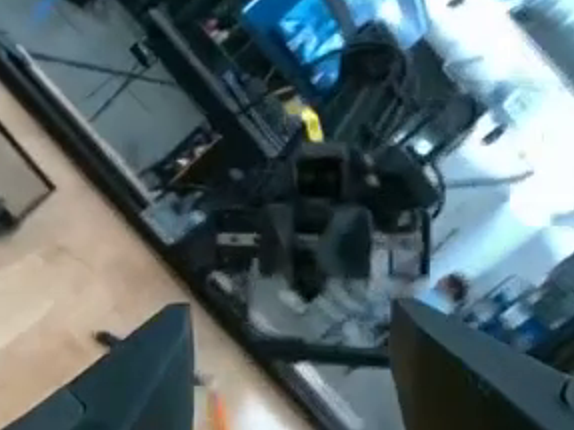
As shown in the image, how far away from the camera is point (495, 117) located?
4.238 m

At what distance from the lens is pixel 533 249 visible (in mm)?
4292

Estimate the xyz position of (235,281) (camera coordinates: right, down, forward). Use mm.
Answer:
(-63, 77, 763)

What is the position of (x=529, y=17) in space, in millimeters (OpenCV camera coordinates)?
(1457, -1205, 4057)

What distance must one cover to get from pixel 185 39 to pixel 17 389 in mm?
1066

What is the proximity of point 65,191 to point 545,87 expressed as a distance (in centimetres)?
405.7

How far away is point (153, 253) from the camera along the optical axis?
2.317 feet

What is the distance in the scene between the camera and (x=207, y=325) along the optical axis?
2.276 ft

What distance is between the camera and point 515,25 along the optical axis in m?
4.136

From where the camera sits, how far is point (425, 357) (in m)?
0.093

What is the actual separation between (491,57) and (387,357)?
3800 millimetres

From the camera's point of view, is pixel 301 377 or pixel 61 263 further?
pixel 301 377

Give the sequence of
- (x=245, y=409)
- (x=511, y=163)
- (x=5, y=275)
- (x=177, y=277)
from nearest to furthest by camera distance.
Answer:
(x=5, y=275) < (x=245, y=409) < (x=177, y=277) < (x=511, y=163)

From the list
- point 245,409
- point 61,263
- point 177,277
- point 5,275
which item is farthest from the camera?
point 177,277

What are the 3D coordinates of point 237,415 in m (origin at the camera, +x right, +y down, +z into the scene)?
(-0.048, 0.186, 0.602)

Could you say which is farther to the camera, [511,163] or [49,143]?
[511,163]

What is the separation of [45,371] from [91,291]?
13.2 cm

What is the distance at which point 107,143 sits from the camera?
30.23 inches

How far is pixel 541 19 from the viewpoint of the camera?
402.3 cm

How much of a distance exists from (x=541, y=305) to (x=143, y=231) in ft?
13.175

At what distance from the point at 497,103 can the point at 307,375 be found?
148.70 inches

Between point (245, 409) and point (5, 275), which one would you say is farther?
point (245, 409)

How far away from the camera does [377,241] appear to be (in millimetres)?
541
